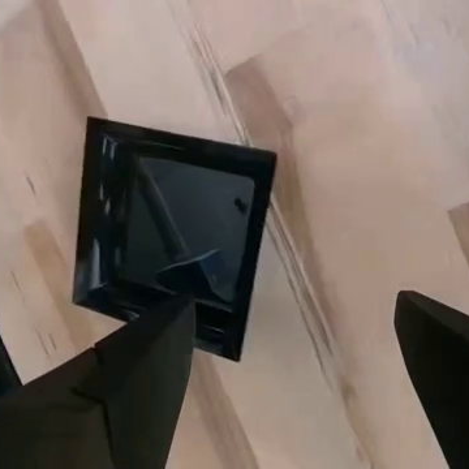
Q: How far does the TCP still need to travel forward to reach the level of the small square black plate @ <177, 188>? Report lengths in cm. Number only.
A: 2.9
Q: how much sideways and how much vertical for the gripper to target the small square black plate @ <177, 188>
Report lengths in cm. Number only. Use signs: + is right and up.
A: -3.6, +2.4
